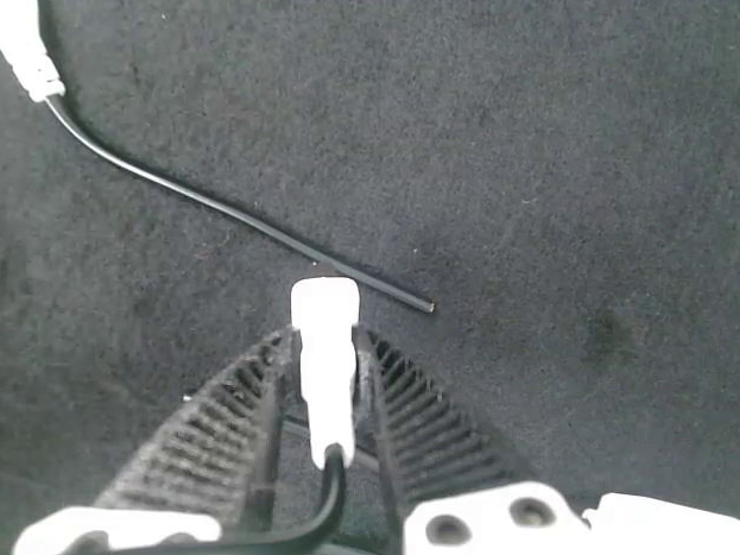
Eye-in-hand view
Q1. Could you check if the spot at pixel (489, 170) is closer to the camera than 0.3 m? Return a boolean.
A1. true

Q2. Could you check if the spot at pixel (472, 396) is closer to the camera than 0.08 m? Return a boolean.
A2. false

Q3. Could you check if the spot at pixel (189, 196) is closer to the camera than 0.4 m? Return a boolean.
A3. true

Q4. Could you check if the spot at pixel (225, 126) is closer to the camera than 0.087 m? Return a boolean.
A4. false

